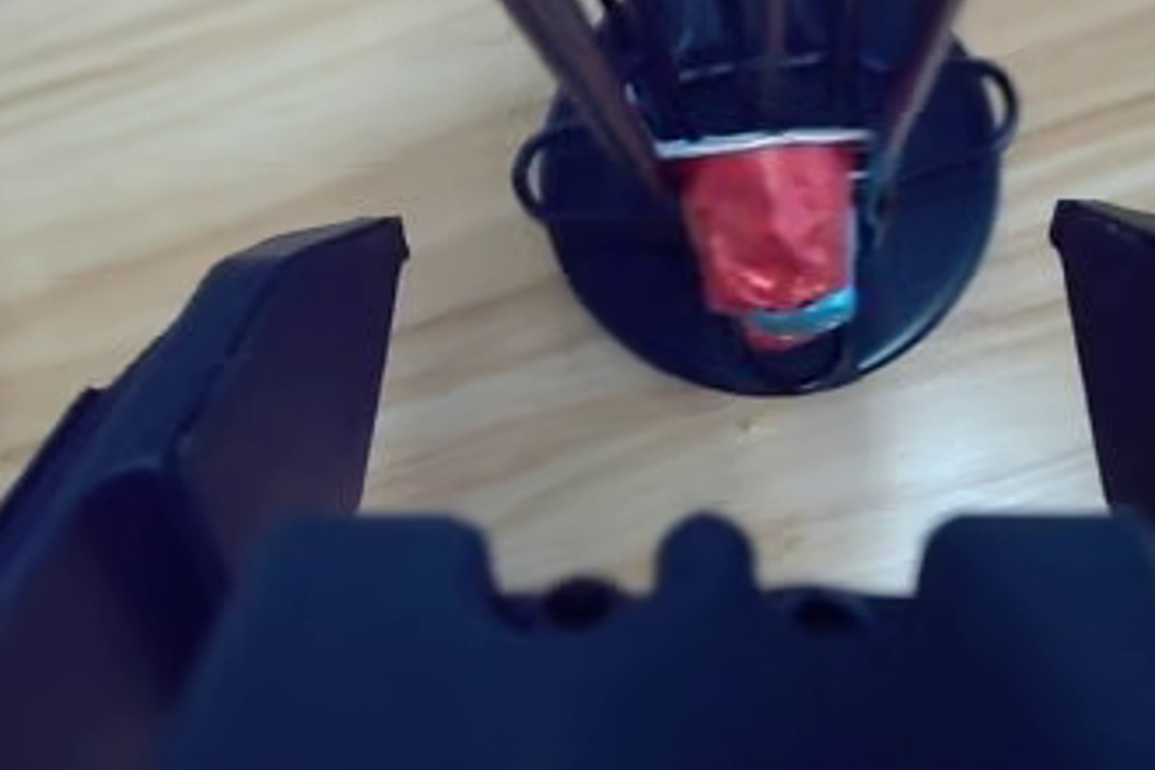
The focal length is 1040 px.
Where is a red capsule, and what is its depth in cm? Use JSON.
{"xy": [768, 236], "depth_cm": 15.4}
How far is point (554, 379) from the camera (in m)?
0.254
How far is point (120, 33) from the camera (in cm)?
27.7
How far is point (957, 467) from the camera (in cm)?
24.3
